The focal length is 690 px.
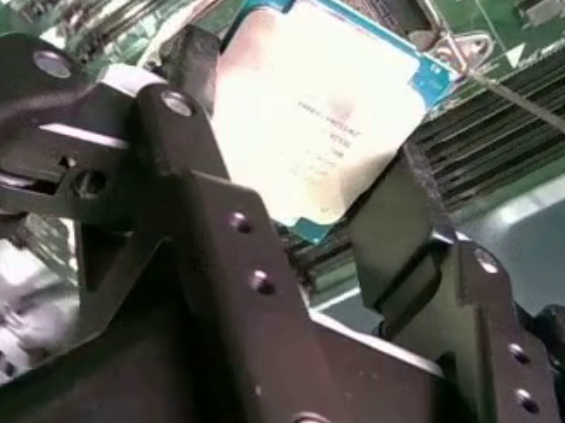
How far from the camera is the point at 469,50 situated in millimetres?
227

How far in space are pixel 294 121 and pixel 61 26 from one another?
4.05 inches

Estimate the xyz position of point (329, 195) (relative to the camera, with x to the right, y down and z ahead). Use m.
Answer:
(0.011, -0.004, 0.160)

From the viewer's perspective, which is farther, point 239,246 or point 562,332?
point 562,332

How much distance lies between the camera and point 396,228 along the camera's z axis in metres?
0.14

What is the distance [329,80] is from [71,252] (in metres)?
0.17

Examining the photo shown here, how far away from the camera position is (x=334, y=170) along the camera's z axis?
0.15 meters

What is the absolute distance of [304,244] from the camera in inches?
10.65

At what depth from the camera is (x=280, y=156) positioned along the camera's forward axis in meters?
0.15

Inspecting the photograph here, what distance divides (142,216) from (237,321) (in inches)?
1.26

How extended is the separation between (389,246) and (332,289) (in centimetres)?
14.5

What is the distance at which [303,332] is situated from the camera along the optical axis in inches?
3.10

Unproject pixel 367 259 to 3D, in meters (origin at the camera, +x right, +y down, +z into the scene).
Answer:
(0.018, 0.010, 0.150)

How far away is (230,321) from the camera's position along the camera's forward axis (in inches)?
2.91

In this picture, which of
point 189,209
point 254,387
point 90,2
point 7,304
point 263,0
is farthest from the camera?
point 7,304

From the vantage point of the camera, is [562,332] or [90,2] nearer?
[562,332]

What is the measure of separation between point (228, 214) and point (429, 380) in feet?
0.12

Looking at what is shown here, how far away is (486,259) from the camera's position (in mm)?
131

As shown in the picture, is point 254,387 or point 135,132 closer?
point 254,387

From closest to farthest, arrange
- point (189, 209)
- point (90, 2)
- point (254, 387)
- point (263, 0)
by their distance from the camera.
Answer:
point (254, 387)
point (189, 209)
point (263, 0)
point (90, 2)

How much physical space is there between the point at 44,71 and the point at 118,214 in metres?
0.03

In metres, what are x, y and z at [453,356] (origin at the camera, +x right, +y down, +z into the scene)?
(0.025, 0.021, 0.103)

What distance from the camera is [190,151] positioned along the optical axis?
0.338 feet
